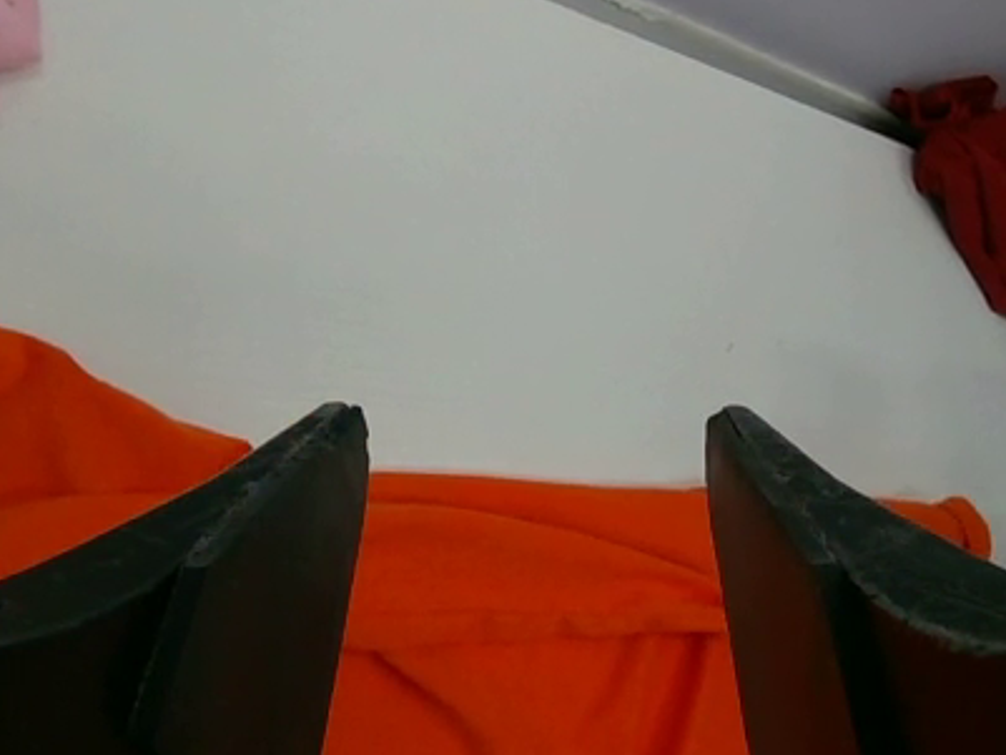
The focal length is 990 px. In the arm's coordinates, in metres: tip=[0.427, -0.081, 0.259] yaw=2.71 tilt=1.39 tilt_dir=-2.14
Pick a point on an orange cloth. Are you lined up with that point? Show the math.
Orange cloth: at (538, 726)
Going straight down, the gripper lands at: (124, 617)
Gap right in the picture ~ 0.169 m
Gap up in the picture ~ -0.028 m
Picture right, in the arm's axes = (cos(yaw), sin(yaw)) = (cos(2.71), sin(2.71)) = (-0.908, 0.418)
Picture up, in the arm's axes = (-sin(yaw), cos(yaw)) = (-0.418, -0.908)
Move = gap right * picture right + gap up * picture up = 0.169 * (-0.908, 0.418) + (-0.028) * (-0.418, -0.908) = (-0.142, 0.096) m
Target = tip + move = (0.427, -0.081) + (-0.142, 0.096) = (0.285, 0.015) m
Distance to move = sqrt((-0.142)**2 + 0.096**2) = 0.171 m
Lined up (within 0.02 m)? 0.171 >= 0.02, so no
